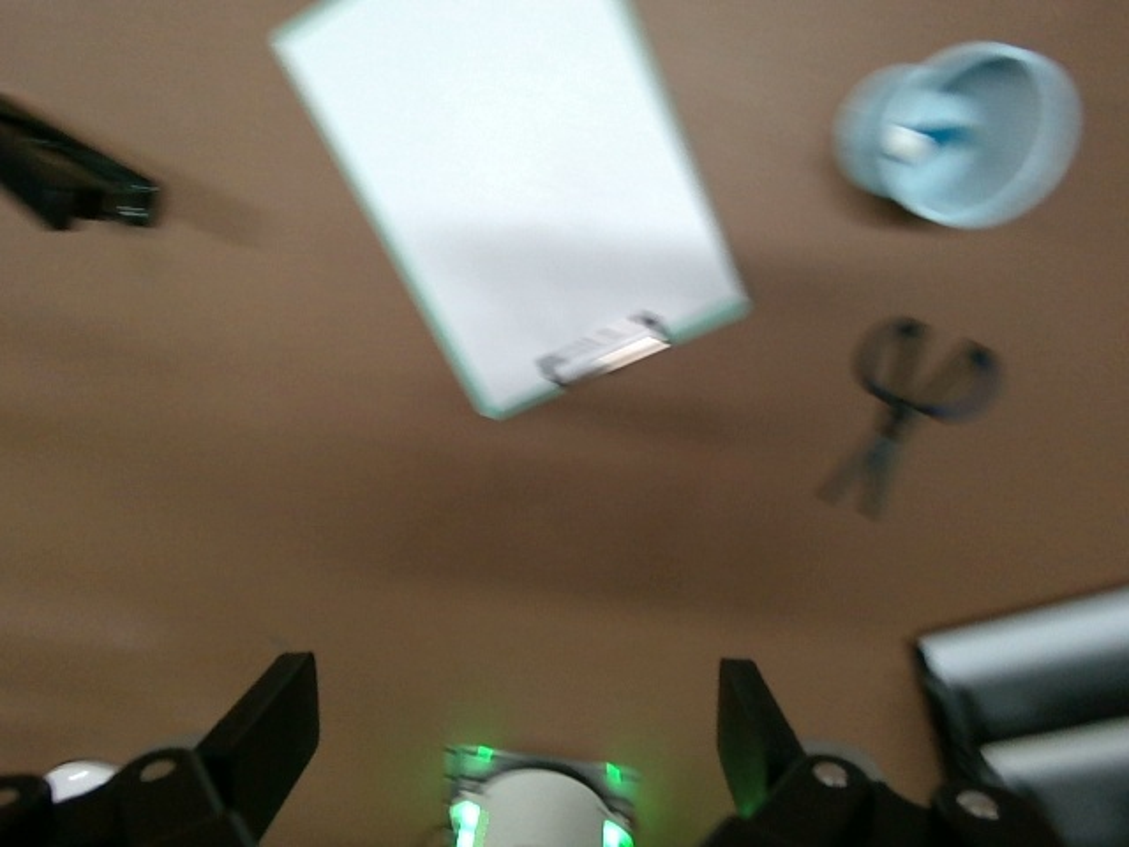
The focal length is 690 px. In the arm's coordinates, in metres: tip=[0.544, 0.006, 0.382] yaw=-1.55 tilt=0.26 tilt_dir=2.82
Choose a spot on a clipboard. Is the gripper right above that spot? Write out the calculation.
Clipboard: pixel (503, 140)
Going straight down, the gripper lands at: (593, 325)
Error right in the image: about -0.064 m
Error up in the image: about 0.131 m
Image right, in the arm's axes = (cos(yaw), sin(yaw)) = (cos(-1.55), sin(-1.55)) = (0.021, -1.000)
Image up, in the arm's axes = (-sin(yaw), cos(yaw)) = (1.000, 0.021)
Move = error right * image right + error up * image up = -0.064 * (0.021, -1.000) + 0.131 * (1.000, 0.021) = (0.130, 0.067) m
Goal = tip + move = (0.544, 0.006) + (0.130, 0.067) = (0.674, 0.073) m
Distance to move = sqrt(0.130^2 + 0.067^2) = 0.146 m
Lined up (within 0.02 m)? 0.146 >= 0.02, so no
